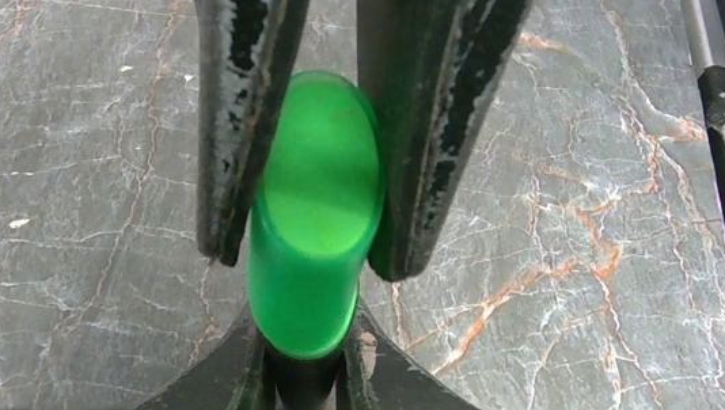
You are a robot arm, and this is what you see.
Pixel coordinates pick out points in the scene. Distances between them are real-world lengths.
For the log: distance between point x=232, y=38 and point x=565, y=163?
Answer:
Somewhere around 18.2 centimetres.
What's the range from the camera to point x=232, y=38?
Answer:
Approximately 4.9 centimetres.
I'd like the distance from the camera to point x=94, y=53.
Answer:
Its depth is about 21.9 centimetres.
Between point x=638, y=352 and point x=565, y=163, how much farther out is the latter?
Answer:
That's about 3.8 centimetres.
